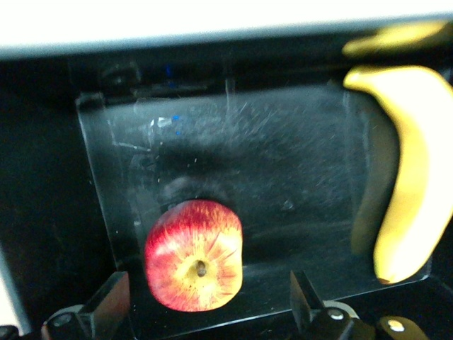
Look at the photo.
Input: camera to the apple at pixel (194, 242) distance pls
Tell me briefly.
Output: About 16.4 centimetres from the camera.
Input: Planning a pinch grasp on the apple at pixel (194, 242): how wide is it? Tell me briefly.
Output: 6.0 centimetres, roughly.
Input: Say the depth of the banana at pixel (415, 97). Tell me briefly.
Output: Around 20.7 centimetres.
